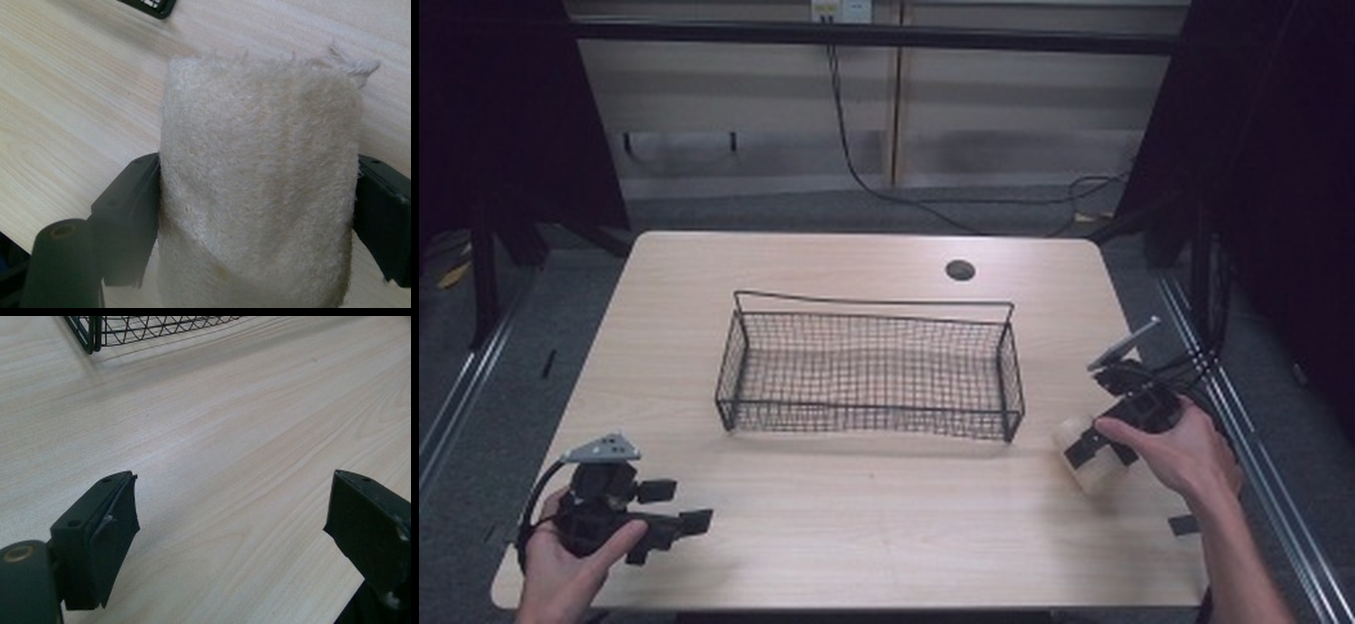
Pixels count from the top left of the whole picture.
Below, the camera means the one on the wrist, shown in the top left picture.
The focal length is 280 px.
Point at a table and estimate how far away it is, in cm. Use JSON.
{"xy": [53, 96], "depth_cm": 17.6}
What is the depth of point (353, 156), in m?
0.075
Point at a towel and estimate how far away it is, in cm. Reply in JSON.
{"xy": [258, 186], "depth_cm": 7.0}
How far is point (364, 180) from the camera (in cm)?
8.2
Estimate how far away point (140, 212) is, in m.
0.074
